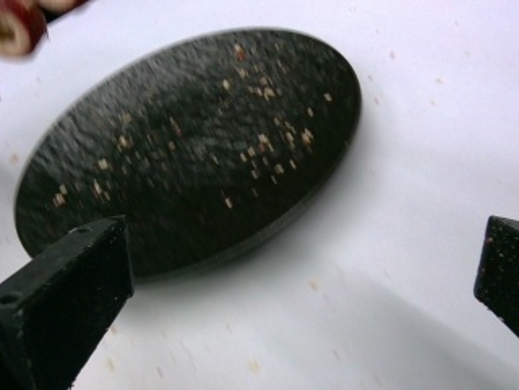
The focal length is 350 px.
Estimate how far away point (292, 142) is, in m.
0.19
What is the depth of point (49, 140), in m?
0.24
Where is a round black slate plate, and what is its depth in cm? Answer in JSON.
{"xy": [198, 147], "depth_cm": 21.2}
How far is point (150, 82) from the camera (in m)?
0.26
